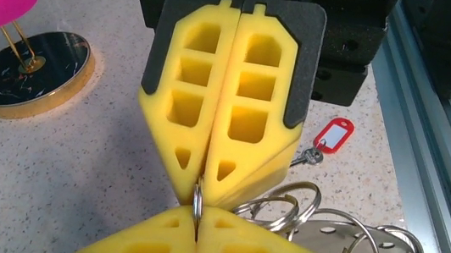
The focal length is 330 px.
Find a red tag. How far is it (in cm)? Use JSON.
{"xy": [332, 137], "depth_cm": 30.7}
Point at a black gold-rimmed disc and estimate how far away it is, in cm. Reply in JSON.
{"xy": [8, 93], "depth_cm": 39.0}
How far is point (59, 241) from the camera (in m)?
0.27
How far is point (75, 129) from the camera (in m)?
0.36
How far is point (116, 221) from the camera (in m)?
0.28
